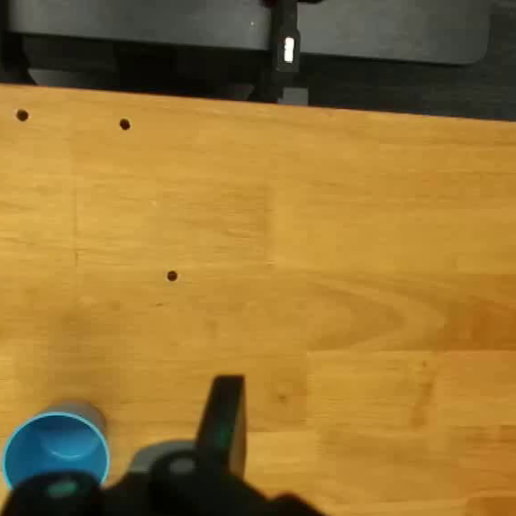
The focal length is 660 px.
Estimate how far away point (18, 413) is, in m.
0.569
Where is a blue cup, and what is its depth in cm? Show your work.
Position in the image: (57, 442)
Edge pixels: (5, 446), (106, 440)
Apparent span = √((106 - 5)² + (446 - 440)²) = 101 px
Actual span ≈ 8.5 cm
Distance from the camera = focal length · actual span / apparent span = 660 · 8.5 / 101 = 55.5 cm
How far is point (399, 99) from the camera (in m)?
1.378
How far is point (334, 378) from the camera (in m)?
0.619
